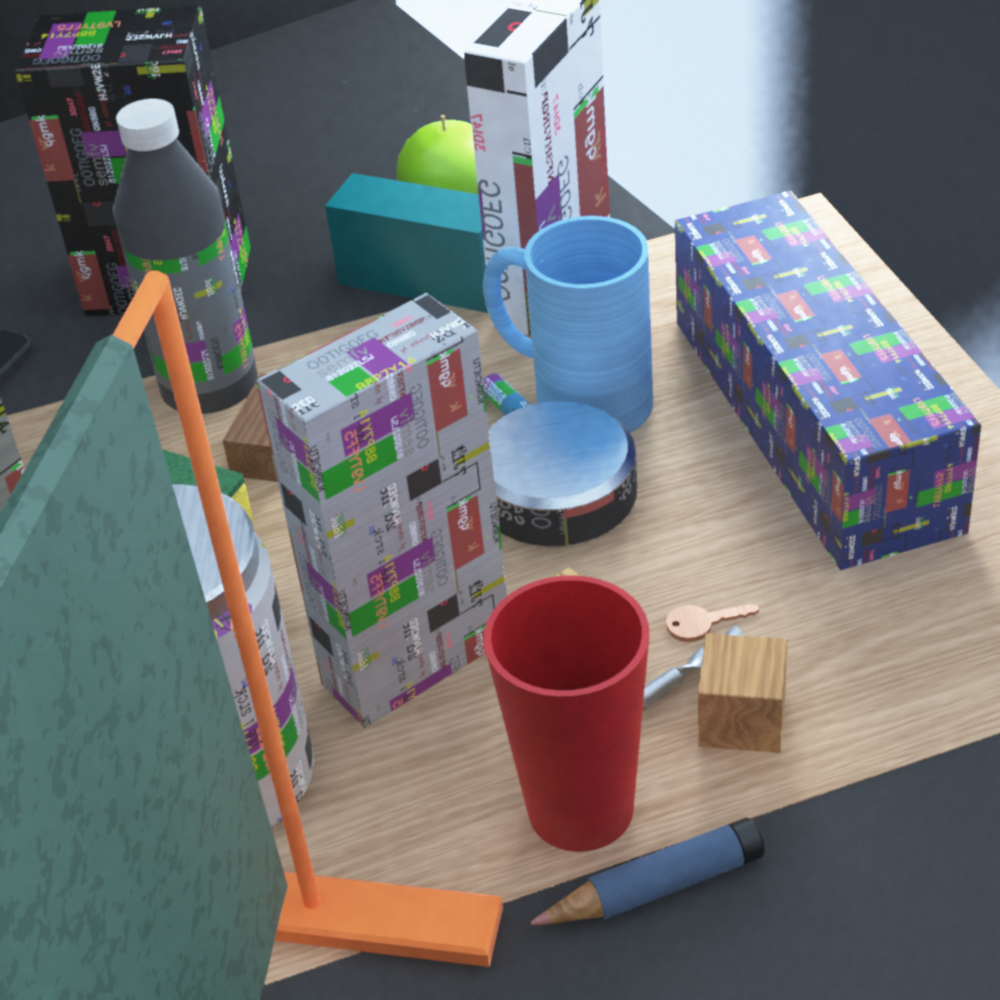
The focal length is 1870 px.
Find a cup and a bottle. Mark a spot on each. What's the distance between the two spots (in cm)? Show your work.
Cup: at (572, 728), depth ≈ 75.6 cm
Bottle: at (186, 249), depth ≈ 100.0 cm
Offset in the image plane ≈ 30.0 cm
Depth offset = 100.0 - 75.6 = 24.4 cm
Total distance = sqrt(offset in the image plane^2 + depth offset^2) = sqrt(30.0^2 + 24.4^2) = 38.7 cm
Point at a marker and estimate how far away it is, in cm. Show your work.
Pixel: (660, 873)
Opposite edges: (531, 923), (760, 834)
Apparent size = sqrt((760 - 531)^2 + (923 - 834)^2) = 246 px
Actual size ≈ 10.6 cm
Distance from the camera = focal length * actual size / apparent size = 1870 * 10.6 / 246 = 80.6 cm
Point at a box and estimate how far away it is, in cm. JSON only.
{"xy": [537, 128], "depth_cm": 101.0}
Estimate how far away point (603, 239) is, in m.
1.01
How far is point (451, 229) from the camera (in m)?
1.09
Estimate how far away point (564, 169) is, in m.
1.06
